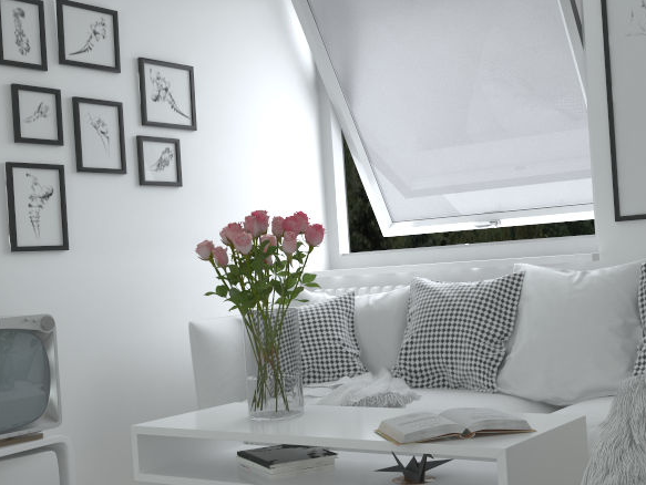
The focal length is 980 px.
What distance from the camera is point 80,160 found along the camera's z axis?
3.61 meters

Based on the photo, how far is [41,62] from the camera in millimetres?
3519

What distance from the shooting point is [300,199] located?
4647 mm

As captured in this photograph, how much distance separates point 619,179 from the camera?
375 cm

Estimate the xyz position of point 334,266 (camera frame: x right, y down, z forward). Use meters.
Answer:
(0.05, 0.12, 4.78)

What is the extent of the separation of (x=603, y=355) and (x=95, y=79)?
82.3 inches

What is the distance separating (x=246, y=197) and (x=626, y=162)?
63.7 inches

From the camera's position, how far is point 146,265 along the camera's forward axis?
3.85m

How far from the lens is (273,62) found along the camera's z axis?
4553mm

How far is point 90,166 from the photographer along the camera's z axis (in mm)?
3659

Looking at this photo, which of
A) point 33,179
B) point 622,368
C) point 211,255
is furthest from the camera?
point 33,179

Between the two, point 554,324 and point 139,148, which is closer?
point 554,324

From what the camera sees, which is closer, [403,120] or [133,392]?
[133,392]

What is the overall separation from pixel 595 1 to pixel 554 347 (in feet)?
4.62

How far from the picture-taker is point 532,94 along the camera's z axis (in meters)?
4.24

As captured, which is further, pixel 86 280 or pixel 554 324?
pixel 86 280

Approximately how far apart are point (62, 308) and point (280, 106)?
5.08ft

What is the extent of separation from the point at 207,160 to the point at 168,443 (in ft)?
5.10

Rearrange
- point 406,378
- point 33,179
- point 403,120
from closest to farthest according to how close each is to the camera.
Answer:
point 33,179 → point 406,378 → point 403,120

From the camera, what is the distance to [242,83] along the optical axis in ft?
14.3

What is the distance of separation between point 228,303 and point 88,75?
44.1 inches

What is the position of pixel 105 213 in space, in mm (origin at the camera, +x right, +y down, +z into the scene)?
(-812, -109, 3710)

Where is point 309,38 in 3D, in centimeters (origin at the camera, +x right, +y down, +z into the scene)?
(-6, -96, 464)
